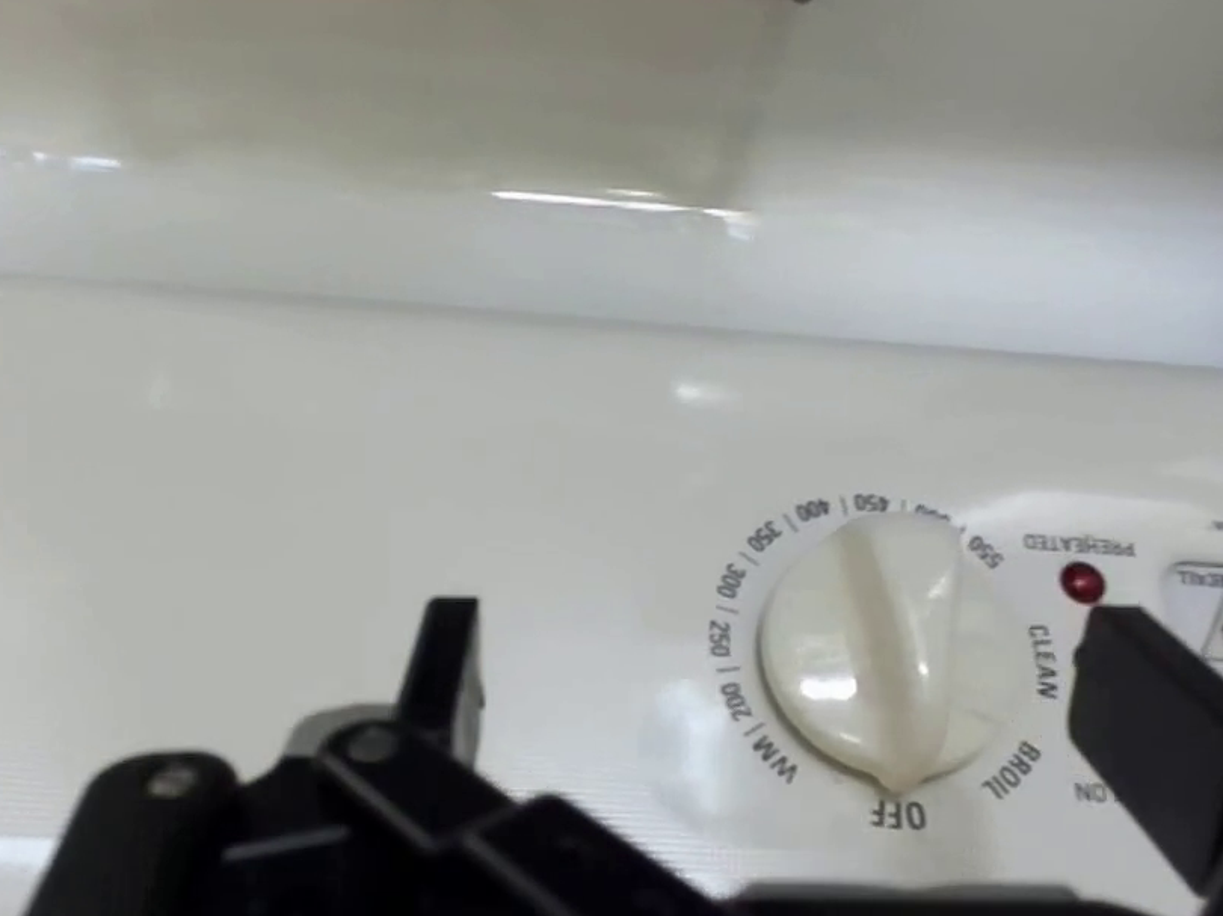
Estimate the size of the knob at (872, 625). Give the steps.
True size ≈ 5.1 cm
Endpoints: (816, 546), (968, 759)
Size in pixels = √((968 − 816)² + (759 − 546)²) = 262 px
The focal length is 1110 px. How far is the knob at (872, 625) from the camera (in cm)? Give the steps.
Distance = focal length × true size / size in pixels = 1110 × 5.1 / 262 = 21.6 cm
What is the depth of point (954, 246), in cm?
39.3
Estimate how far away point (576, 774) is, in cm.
21.3
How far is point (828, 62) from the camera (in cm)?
36.2
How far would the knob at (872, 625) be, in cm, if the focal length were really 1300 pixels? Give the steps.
Distance = focal length × true size / size in pixels = 1300 × 5.1 / 262 = 25.3 cm
